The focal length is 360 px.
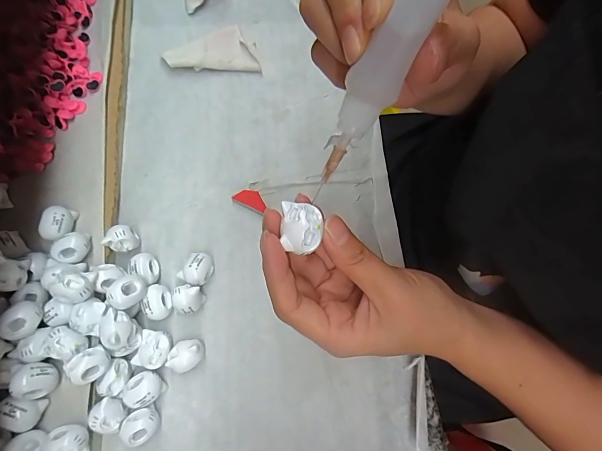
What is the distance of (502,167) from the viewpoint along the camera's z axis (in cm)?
24.1

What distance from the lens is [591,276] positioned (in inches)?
7.73

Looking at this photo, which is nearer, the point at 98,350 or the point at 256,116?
the point at 98,350

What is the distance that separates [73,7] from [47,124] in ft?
0.406

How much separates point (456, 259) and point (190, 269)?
20.0cm

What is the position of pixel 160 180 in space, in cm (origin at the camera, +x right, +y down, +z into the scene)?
(-12.0, -3.8, 30.6)

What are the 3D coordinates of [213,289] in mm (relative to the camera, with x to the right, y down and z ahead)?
(-69, 50, 282)

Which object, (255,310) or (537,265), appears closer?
(537,265)

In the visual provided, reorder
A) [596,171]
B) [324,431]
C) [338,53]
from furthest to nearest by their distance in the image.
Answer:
[324,431] → [596,171] → [338,53]

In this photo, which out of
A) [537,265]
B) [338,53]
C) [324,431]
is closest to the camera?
[338,53]

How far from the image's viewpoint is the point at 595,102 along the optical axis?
0.199 metres

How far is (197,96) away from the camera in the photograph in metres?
0.335

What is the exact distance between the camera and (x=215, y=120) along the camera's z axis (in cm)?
32.5

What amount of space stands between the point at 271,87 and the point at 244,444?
295 mm

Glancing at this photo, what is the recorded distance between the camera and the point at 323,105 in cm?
33.2

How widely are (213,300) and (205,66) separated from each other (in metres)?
0.217

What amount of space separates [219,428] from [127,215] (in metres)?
0.181

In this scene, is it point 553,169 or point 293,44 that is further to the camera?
point 293,44

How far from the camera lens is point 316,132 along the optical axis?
0.325 metres

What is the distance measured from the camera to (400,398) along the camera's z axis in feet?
0.862

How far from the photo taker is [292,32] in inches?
14.24

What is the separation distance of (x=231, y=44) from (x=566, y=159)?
11.34 inches

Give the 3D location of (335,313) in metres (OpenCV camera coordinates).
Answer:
(0.018, 0.046, 0.188)
